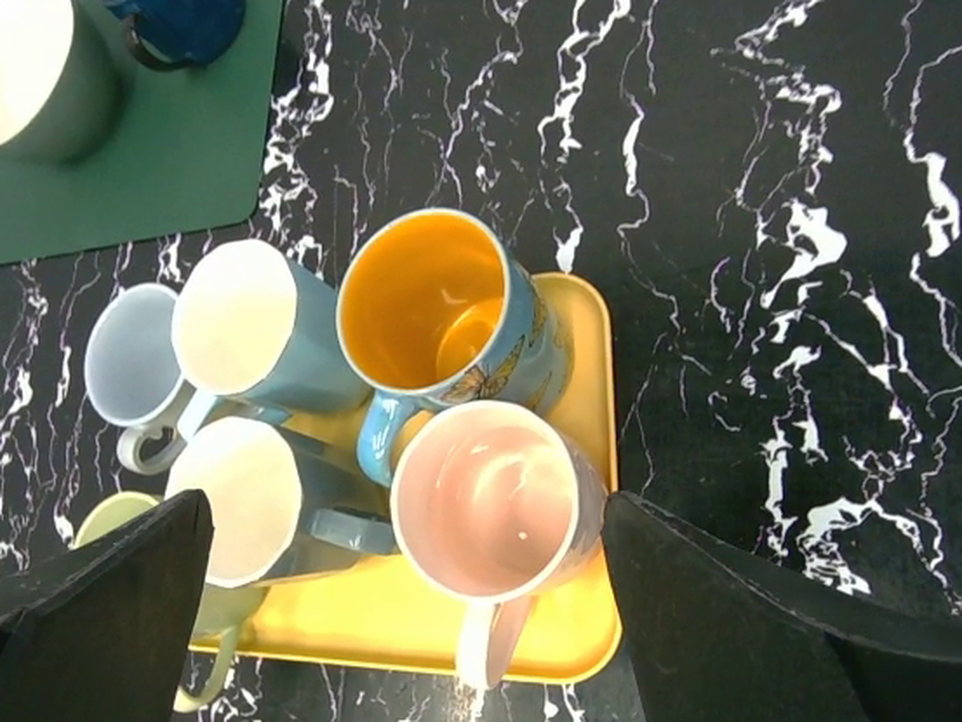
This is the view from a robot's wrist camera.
- I need the green mug @ <225, 609> at the yellow tray @ <373, 615>. Do I move it left or right in the picture?
- right
- Quick check: if the gripper pushes 15 cm straight ahead, do the fingertips stop short of the yellow tray @ <373, 615>? (Y/N)
- N
